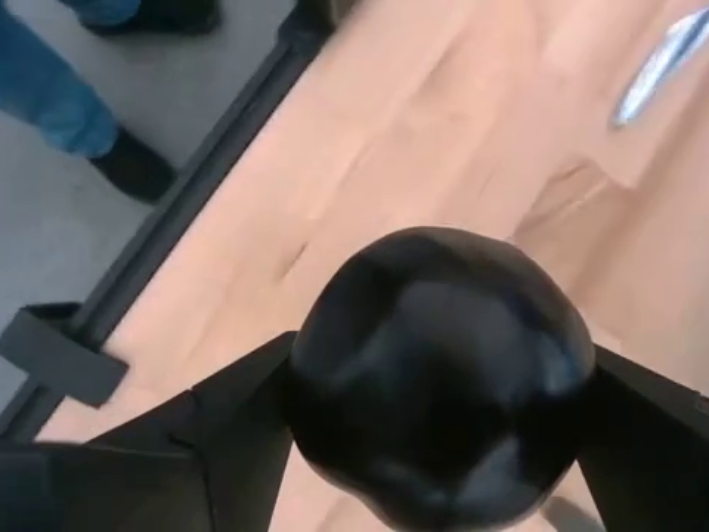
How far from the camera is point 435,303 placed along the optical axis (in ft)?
0.251

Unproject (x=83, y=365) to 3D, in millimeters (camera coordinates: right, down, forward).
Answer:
(-135, 50, 251)

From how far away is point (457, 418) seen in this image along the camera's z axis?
0.073m

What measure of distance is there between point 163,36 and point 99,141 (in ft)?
0.941

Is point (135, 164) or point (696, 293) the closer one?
point (696, 293)

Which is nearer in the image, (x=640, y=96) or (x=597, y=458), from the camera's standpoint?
(x=597, y=458)

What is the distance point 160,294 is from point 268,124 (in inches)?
4.23

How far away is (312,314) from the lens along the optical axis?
0.295 feet

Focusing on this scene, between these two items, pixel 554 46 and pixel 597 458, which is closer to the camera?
pixel 597 458

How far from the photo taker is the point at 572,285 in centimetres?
27.2

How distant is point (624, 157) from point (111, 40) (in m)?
1.121

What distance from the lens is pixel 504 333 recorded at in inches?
2.93

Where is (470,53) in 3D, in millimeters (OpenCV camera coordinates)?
(67, -123, 273)

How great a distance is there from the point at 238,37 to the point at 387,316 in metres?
1.147

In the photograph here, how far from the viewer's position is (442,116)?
0.271 m

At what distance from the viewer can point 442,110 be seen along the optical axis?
271 mm

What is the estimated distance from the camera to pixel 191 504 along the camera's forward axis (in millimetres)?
59

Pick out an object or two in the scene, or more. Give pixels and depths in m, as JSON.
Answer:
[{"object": "round fruit", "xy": [437, 374], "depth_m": 0.074}]
